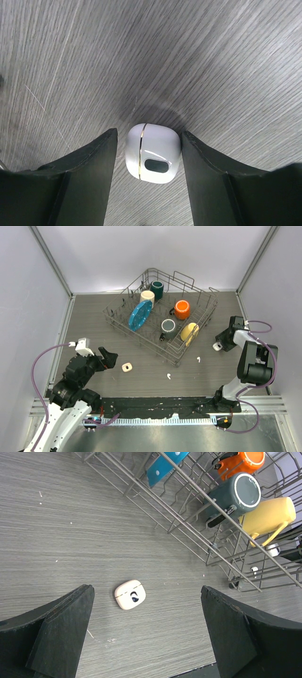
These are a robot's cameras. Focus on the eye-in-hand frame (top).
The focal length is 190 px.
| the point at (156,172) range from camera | 143mm |
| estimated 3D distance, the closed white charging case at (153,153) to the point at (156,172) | 18mm |
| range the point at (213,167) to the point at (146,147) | 68mm |
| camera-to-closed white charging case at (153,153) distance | 136mm |
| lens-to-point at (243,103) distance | 127mm |
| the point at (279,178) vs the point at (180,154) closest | the point at (279,178) |
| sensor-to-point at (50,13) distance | 130mm |
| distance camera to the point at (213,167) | 75mm |
